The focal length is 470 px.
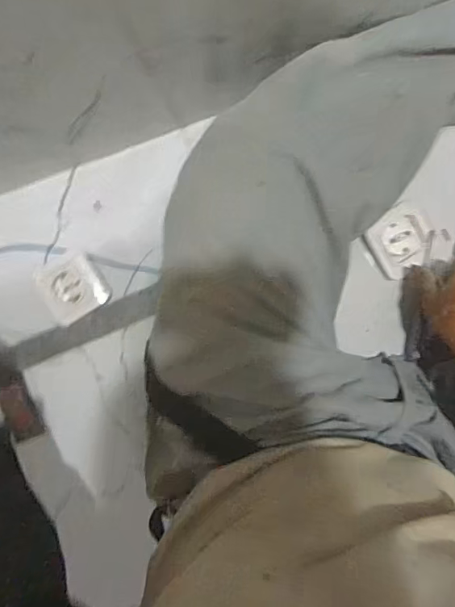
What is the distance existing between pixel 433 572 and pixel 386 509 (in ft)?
0.22

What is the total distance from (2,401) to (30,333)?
102 mm

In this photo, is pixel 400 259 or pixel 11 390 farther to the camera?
pixel 11 390

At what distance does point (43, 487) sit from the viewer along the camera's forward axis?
648mm

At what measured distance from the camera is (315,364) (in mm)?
464

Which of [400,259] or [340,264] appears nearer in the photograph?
[340,264]

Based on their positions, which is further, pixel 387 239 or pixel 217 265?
pixel 387 239

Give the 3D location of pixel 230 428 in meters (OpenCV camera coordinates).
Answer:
(0.003, 0.114, 0.434)

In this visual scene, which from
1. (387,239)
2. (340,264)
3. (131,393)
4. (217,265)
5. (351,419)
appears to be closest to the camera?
(217,265)

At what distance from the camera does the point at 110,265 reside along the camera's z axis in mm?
616

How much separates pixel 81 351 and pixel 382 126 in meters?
0.46

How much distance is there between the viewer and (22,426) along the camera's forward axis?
0.65m

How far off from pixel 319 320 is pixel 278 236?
10.5 centimetres

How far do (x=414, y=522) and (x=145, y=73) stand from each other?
17.93 inches

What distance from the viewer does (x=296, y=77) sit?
0.42 metres

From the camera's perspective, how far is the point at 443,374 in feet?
1.79

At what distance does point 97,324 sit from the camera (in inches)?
24.70

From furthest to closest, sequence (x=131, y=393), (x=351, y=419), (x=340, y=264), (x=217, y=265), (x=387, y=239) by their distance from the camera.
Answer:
(x=131, y=393), (x=387, y=239), (x=340, y=264), (x=351, y=419), (x=217, y=265)

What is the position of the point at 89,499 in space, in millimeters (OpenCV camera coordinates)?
(-188, 267, 643)

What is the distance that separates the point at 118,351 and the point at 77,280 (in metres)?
0.11

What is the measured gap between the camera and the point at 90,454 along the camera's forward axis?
643 mm

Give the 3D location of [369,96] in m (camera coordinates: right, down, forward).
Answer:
(0.134, -0.194, 0.443)

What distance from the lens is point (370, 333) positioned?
0.60 m
